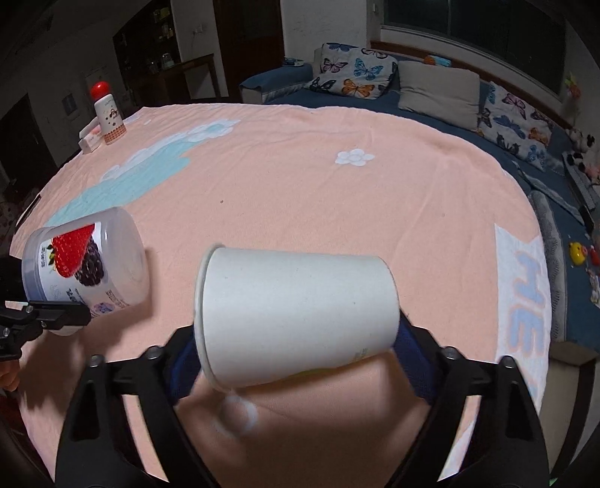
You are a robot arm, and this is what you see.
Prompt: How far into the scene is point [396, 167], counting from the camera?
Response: 23.1 cm

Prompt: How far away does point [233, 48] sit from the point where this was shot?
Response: 177.3 cm

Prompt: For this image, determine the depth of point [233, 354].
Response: 7.4 cm

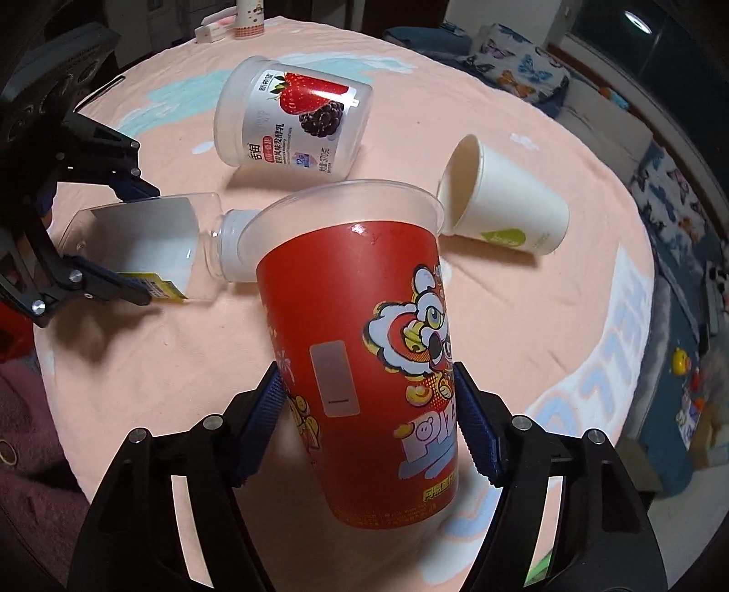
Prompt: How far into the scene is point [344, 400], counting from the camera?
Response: 7.2 cm

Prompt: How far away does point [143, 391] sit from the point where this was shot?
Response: 9.9 cm

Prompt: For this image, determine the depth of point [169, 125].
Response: 19.5 cm

